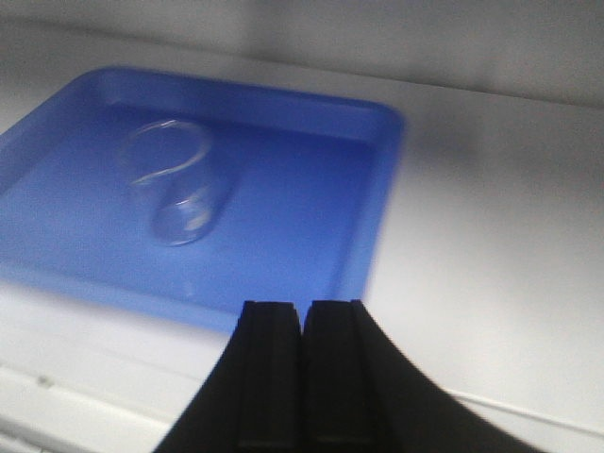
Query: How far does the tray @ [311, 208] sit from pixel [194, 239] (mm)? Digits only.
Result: 95
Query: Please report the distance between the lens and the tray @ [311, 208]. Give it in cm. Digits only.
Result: 37.4
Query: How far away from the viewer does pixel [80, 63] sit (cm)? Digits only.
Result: 56.1
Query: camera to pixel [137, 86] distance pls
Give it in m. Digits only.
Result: 0.480
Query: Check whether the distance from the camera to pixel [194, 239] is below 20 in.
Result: yes
